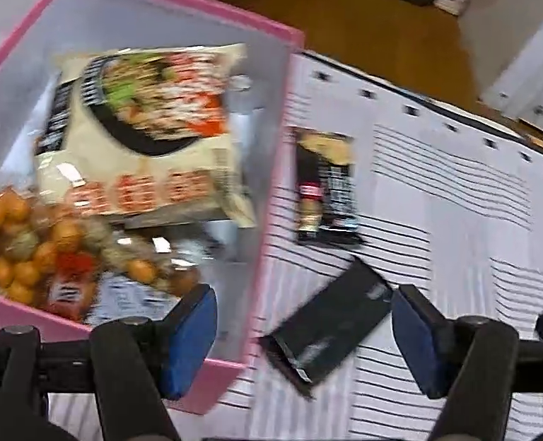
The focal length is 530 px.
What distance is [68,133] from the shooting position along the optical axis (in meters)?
0.32

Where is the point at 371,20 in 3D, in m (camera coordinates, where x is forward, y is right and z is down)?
(1.494, 0.299, -0.599)

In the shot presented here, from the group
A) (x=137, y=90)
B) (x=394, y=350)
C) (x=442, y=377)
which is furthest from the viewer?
(x=394, y=350)

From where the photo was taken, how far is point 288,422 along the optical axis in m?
0.35

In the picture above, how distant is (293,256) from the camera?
424mm

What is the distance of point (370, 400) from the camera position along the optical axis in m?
0.37

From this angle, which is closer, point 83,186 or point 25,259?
point 25,259

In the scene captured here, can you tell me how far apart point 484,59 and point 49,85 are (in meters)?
1.41

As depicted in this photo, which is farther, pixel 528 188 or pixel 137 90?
pixel 528 188

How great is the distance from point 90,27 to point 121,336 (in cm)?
39.7

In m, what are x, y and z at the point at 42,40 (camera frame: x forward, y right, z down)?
(0.374, -0.184, -0.138)

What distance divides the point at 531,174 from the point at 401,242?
250 mm

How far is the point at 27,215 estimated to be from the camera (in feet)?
0.89

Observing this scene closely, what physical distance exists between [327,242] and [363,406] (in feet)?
0.46

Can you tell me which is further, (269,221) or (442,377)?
(269,221)

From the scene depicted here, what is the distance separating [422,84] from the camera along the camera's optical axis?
4.611ft

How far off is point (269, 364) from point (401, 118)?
1.090 ft

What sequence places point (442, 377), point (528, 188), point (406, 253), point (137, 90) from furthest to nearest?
point (528, 188) > point (406, 253) > point (137, 90) > point (442, 377)

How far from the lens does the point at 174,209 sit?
0.32 metres

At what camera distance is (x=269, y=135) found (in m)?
0.37

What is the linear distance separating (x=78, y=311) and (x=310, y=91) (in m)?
0.35

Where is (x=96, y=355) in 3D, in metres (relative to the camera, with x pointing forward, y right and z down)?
(0.091, -0.032, 0.025)

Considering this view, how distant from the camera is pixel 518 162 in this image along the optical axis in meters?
0.60
